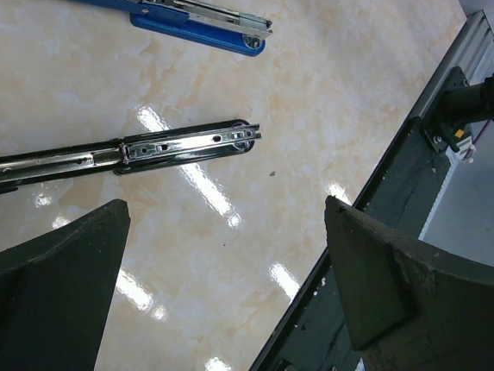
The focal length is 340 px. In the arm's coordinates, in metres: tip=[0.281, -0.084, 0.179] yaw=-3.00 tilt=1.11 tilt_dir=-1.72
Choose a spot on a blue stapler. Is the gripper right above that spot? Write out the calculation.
Blue stapler: at (158, 9)
Where the gripper would land: (131, 213)
Error right in the picture ~ 0.006 m
Error up in the picture ~ 0.180 m
Picture right, in the arm's axes = (cos(yaw), sin(yaw)) = (cos(-3.00), sin(-3.00)) = (-0.990, -0.141)
Picture up, in the arm's axes = (-sin(yaw), cos(yaw)) = (0.141, -0.990)
Move = error right * picture right + error up * picture up = 0.006 * (-0.990, -0.141) + 0.180 * (0.141, -0.990) = (0.019, -0.179) m
Goal = tip + move = (0.281, -0.084) + (0.019, -0.179) = (0.300, -0.263) m
Distance to move = sqrt(0.019**2 + (-0.179)**2) = 0.180 m
Lined up (within 0.02 m)? 0.180 >= 0.02, so no
